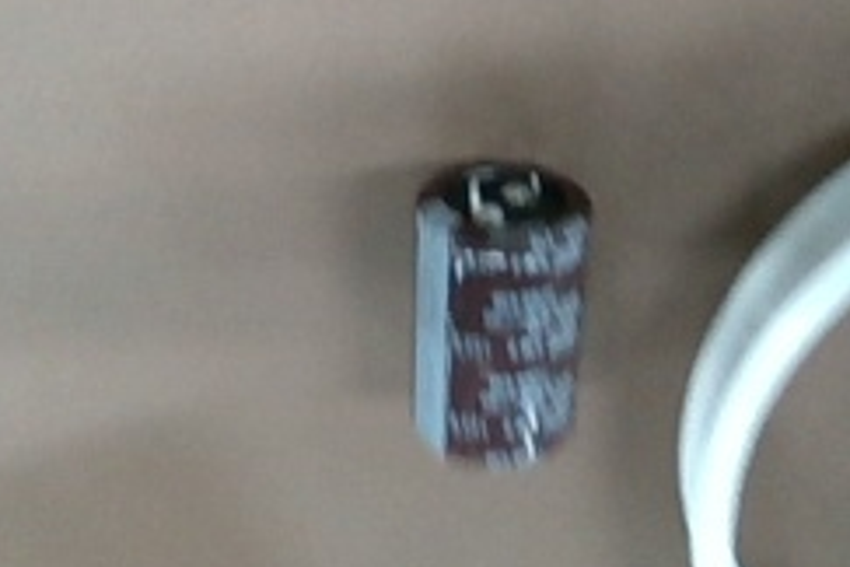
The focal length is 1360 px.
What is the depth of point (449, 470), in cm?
27.4
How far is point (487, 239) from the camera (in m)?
0.222
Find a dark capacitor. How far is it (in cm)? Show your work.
Pixel: (498, 222)
Edge pixels: (503, 162), (503, 467)
Size in pixels = 467 - 162 = 305 px
Real size ≈ 5.3 cm
Distance from the camera = focal length × real size / size in pixels = 1360 × 5.3 / 305 = 23.6 cm
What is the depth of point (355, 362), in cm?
26.4
